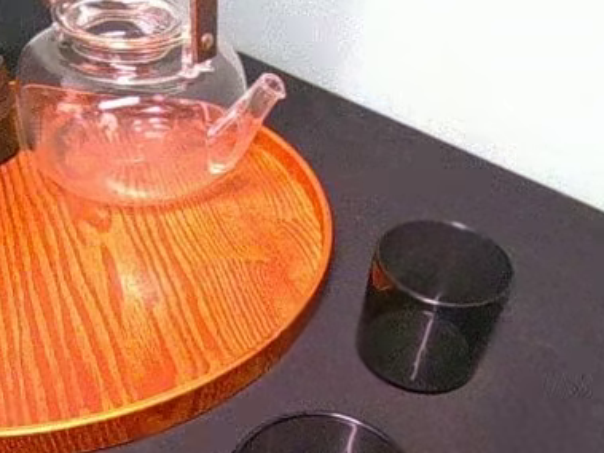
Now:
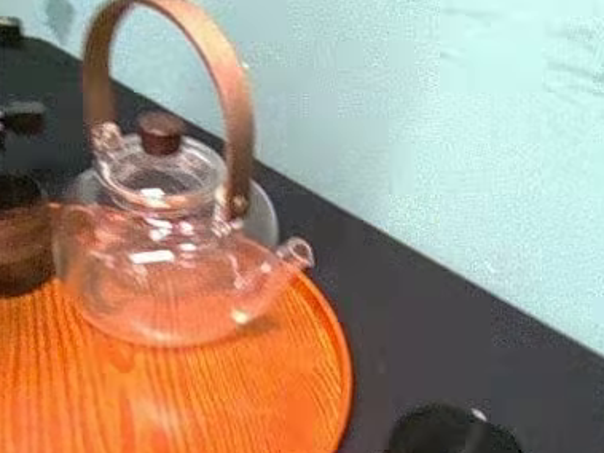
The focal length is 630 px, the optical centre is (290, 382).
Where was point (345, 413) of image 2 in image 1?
[326, 253]
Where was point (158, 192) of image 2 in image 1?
[121, 34]
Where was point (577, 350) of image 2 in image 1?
[547, 194]
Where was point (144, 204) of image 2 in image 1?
[107, 47]
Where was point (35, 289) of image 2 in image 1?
[2, 164]
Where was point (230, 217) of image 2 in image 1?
[198, 58]
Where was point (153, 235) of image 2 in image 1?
[120, 81]
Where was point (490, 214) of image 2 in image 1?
[454, 66]
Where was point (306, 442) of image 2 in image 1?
[291, 280]
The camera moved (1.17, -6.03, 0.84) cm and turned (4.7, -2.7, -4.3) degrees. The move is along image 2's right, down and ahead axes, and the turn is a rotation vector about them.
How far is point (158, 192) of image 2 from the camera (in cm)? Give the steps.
Same point in image 1: (121, 34)
Lens distortion: small
With the camera's turn undone = (121, 34) rotated by (-4.7, 2.7, 4.3) degrees = (182, 92)
Disparity in y = 92 - 192 = -100 px
Pixels from centre = 92 - 382 = -290 px
Depth = (focal length · move down - pixels from centre · move ahead) / disparity = (630 · (-6.03) - (-290) · 0.84) / (-100) = (-3798.9 - (-243.6)) / (-100) = -3555.3 / (-100) = 35.6 cm
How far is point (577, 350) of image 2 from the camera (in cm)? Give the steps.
Same point in image 1: (547, 194)
Lens distortion: small
With the camera's turn undone = (547, 194) rotated by (-4.7, 2.7, 4.3) degrees = (588, 266)
Disparity in y = 266 - 350 = -84 px
Pixels from centre = 266 - 382 = -116 px
Depth = (focal length · move down - pixels from centre · move ahead) / disparity = (630 · (-6.03) - (-116) · 0.84) / (-84) = (-3798.9 - (-97.44)) / (-84) = -3701.46 / (-84) = 44.1 cm
